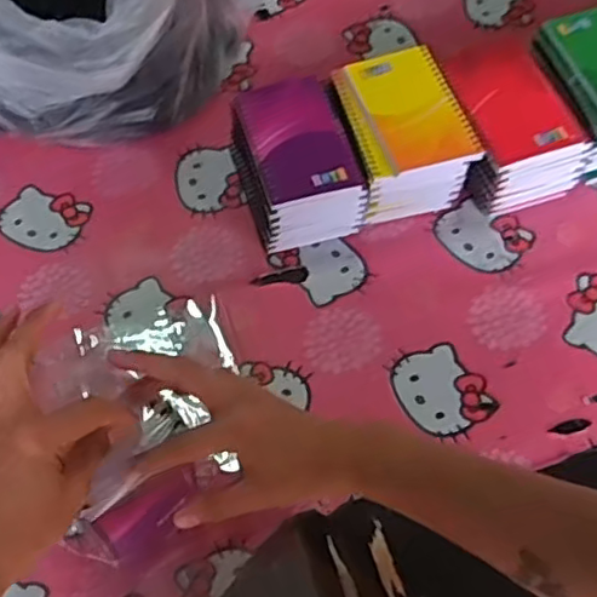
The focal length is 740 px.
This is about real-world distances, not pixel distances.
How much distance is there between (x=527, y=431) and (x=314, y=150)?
0.989ft

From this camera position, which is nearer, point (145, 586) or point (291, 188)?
point (145, 586)

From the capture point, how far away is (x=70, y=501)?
0.41m

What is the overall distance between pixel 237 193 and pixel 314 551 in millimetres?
355

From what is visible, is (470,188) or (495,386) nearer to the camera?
(495,386)

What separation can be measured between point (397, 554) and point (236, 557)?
0.13 metres

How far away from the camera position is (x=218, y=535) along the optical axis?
577 millimetres

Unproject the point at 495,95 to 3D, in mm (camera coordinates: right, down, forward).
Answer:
(171, -179, 723)

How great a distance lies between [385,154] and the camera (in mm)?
681

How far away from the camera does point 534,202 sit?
0.77 metres

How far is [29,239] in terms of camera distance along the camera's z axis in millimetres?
697

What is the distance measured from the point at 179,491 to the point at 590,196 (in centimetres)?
49.3

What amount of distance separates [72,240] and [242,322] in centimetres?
18.9

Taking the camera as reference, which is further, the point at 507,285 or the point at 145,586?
the point at 507,285

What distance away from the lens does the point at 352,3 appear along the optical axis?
894 mm

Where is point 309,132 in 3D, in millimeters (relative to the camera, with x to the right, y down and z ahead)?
(4, -143, 674)

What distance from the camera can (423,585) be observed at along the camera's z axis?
57.6 cm

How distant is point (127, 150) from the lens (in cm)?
75.9

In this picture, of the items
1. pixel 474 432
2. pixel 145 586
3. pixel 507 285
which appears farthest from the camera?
pixel 507 285

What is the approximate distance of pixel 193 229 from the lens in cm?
71.8

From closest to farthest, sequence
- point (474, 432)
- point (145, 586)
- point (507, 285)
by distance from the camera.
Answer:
point (145, 586)
point (474, 432)
point (507, 285)

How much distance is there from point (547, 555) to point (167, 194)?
479mm

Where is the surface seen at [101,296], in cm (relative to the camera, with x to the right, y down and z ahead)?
(-18.7, -0.1, 67.6)
